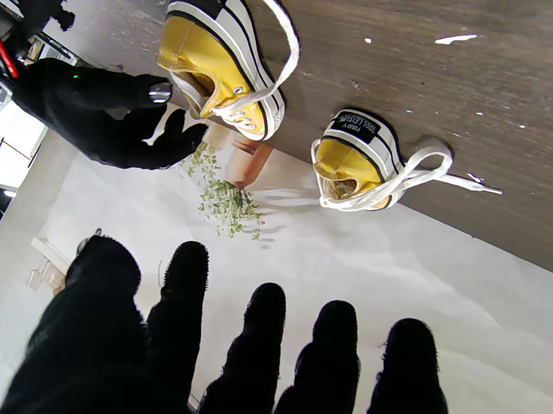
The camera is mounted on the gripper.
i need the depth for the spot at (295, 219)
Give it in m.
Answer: 0.642 m
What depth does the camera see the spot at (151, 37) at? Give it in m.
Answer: 0.401 m
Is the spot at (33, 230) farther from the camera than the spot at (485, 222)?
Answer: yes
